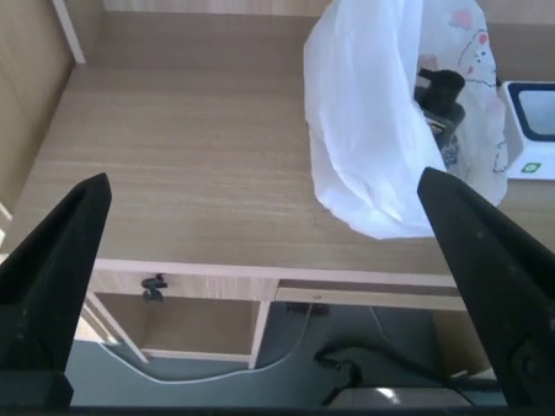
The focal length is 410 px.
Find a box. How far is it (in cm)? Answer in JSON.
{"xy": [554, 145], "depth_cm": 45.1}
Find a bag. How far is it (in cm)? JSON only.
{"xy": [401, 22], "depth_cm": 36.8}
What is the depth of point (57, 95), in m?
0.576
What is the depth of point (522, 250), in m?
0.094
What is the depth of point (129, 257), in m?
0.422
